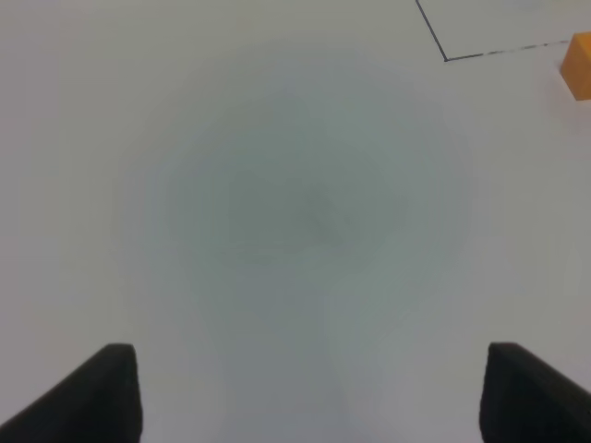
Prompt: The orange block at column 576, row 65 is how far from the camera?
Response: The orange block at column 576, row 65 sits 18.4 inches from the camera.

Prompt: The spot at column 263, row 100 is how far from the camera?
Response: The spot at column 263, row 100 sits 19.3 inches from the camera.

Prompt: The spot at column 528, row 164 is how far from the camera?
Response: The spot at column 528, row 164 sits 17.1 inches from the camera.

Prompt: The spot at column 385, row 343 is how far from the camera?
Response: The spot at column 385, row 343 sits 14.1 inches from the camera.

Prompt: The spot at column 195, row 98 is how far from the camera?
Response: The spot at column 195, row 98 sits 19.6 inches from the camera.

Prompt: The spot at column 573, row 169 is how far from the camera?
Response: The spot at column 573, row 169 sits 16.9 inches from the camera.

